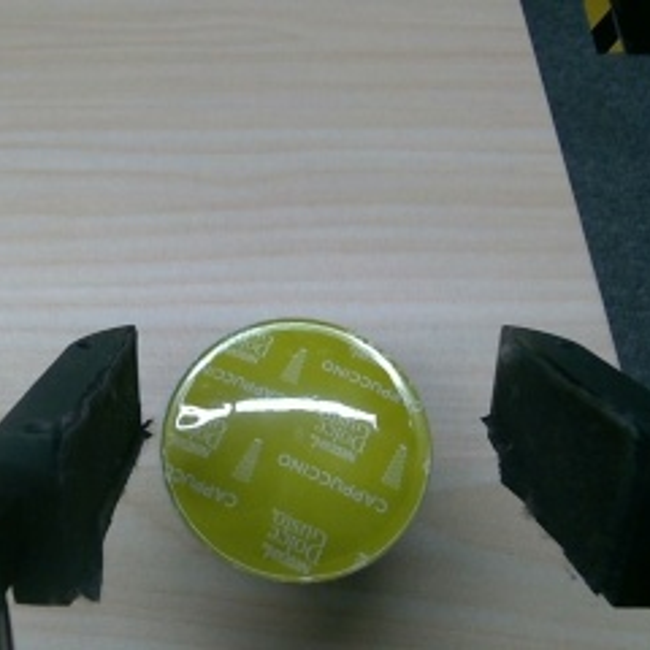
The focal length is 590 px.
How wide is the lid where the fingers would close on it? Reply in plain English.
I'd put it at 5.2 centimeters.
